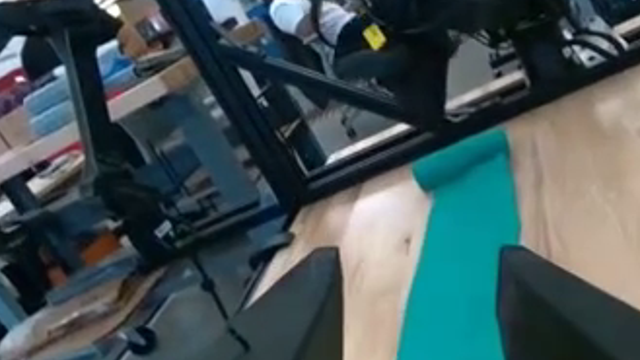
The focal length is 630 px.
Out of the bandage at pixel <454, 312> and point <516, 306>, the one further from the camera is the bandage at pixel <454, 312>.
